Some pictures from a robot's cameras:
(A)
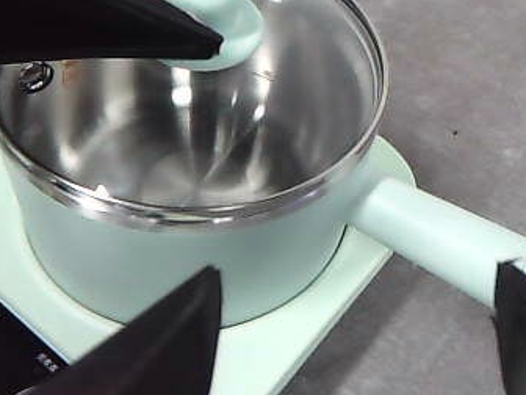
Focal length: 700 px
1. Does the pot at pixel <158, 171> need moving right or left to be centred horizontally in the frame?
Right.
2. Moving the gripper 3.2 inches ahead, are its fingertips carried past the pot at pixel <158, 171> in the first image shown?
No.
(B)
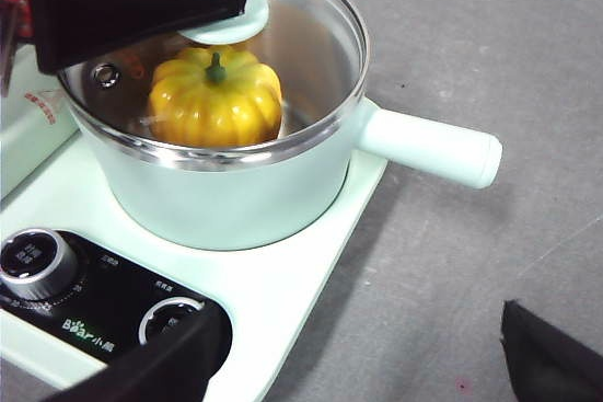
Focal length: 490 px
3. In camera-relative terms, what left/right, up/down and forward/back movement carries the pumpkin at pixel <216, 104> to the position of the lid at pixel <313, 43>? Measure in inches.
Right 2.1 inches, up 1.6 inches, forward 0.7 inches.
